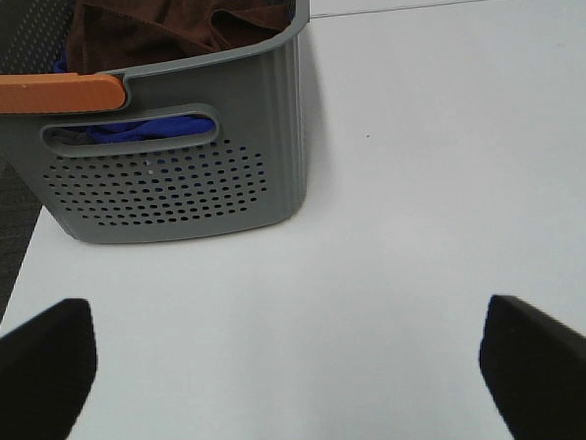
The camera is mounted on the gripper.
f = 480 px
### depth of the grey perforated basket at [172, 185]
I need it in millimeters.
380

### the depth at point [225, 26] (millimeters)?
470

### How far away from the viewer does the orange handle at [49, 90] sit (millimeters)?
292

